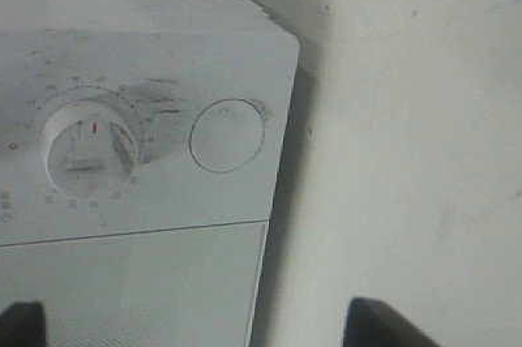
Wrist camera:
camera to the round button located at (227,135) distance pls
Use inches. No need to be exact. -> The round button located at (227,135) sits 11 inches from the camera.
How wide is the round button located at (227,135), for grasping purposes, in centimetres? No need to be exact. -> Edge to edge, the round button located at (227,135) spans 4 centimetres.
